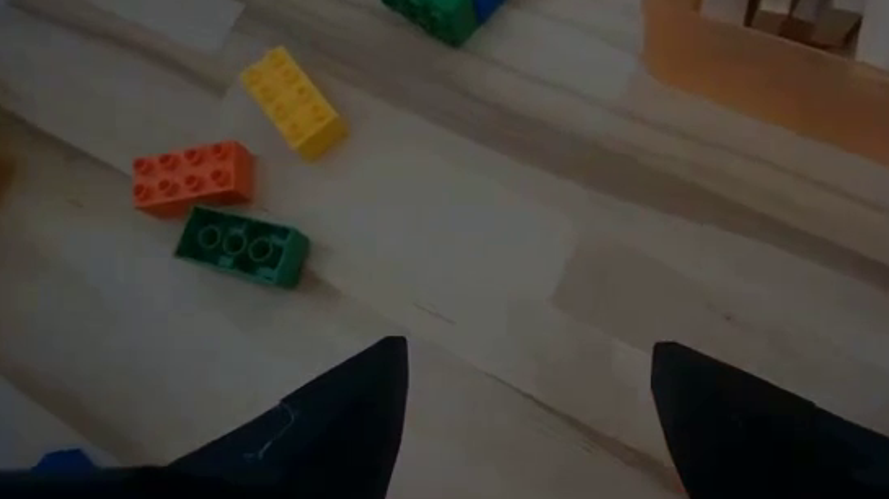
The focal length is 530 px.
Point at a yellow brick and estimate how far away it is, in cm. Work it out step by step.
Location: (292, 103)
Opposite edges: (258, 60), (330, 149)
Size in the image = √((330 - 258)² + (149 - 60)²) = 114 px
Actual size ≈ 6.9 cm
Distance = focal length × actual size / size in the image = 530 × 6.9 / 114 = 32.1 cm
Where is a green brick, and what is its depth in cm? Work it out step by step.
Location: (243, 243)
Opposite edges: (181, 230), (306, 262)
Size in the image = √((306 - 181)² + (262 - 230)²) = 129 px
Actual size ≈ 7.0 cm
Distance = focal length × actual size / size in the image = 530 × 7.0 / 129 = 28.8 cm
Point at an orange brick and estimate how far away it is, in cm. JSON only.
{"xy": [196, 176], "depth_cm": 29.7}
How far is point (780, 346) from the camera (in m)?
0.258
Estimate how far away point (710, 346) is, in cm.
26.3
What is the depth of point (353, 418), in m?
0.074
